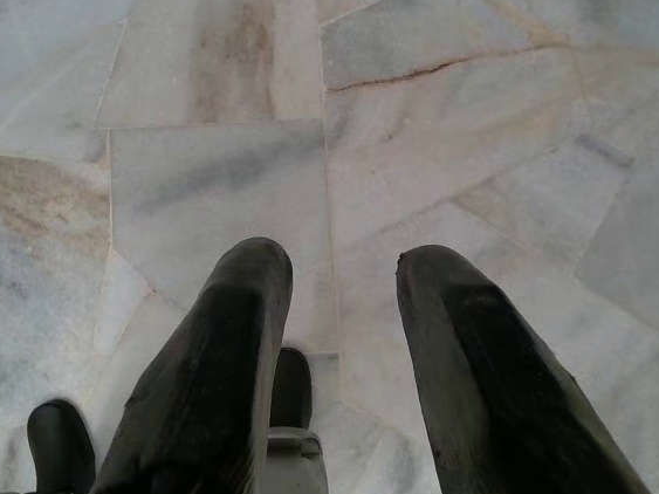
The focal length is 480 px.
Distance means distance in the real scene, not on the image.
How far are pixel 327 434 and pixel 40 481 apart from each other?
1.228 feet

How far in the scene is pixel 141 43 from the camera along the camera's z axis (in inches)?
27.12

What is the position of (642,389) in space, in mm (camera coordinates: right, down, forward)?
(468, 213, 728)

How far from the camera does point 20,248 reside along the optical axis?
658 mm

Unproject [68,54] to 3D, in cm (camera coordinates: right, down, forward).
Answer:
(-38.5, -28.4, 67.8)

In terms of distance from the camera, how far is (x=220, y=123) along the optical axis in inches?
27.29

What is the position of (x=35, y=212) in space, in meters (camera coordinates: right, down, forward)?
(-0.419, -0.049, 0.663)

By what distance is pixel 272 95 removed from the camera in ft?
2.304

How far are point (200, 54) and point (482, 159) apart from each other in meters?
0.454

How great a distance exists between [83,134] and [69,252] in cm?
17.2

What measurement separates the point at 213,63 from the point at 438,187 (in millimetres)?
385

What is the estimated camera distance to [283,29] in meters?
0.709

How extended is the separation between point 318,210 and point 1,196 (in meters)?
0.453

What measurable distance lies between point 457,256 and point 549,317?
0.708 m

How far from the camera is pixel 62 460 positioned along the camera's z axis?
60.9cm

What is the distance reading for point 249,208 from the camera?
69.0cm

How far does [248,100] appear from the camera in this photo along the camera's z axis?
0.699m

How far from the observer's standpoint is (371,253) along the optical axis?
2.304 feet
